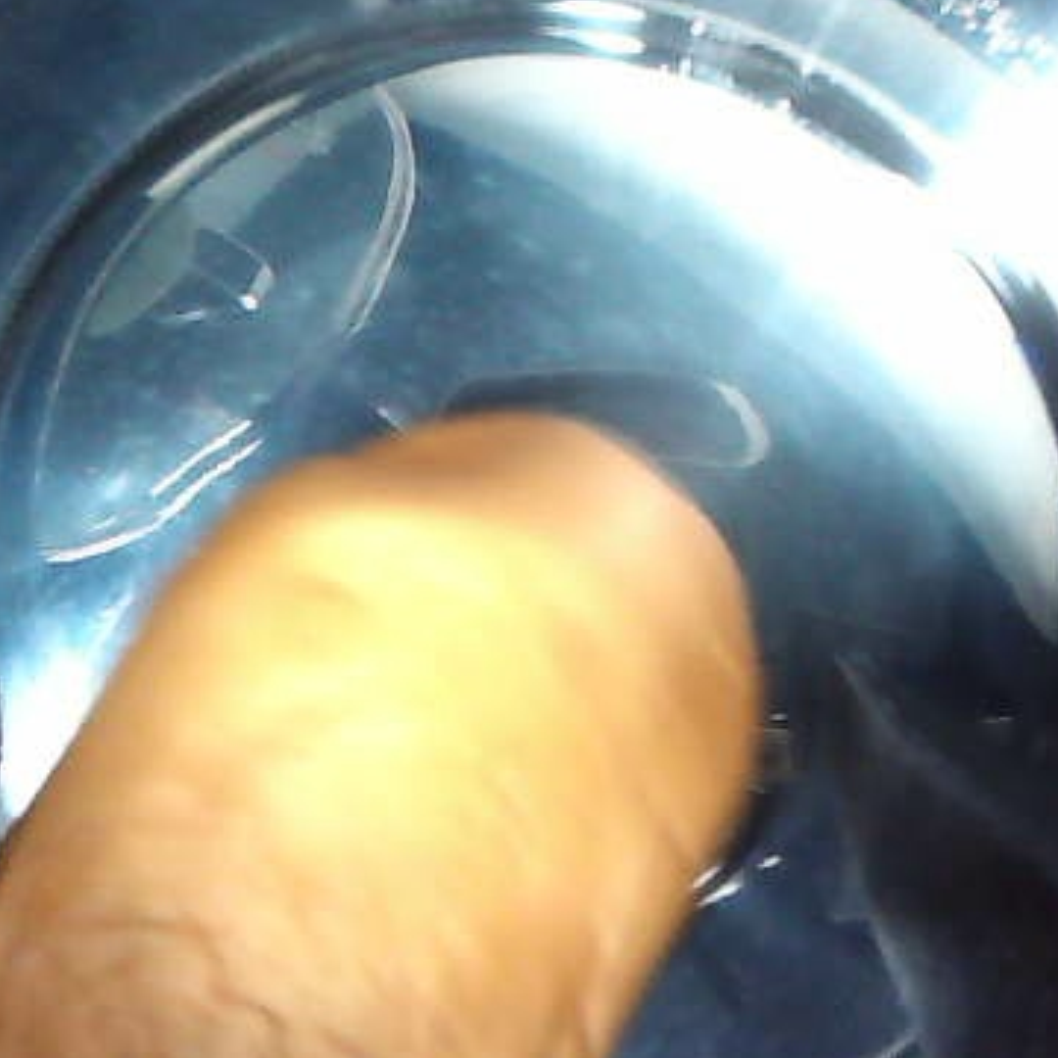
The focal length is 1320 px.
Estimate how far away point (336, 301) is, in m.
0.164
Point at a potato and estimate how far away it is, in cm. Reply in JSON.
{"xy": [383, 812], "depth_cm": 8.7}
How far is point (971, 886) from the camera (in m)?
0.100
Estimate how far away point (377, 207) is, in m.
0.164
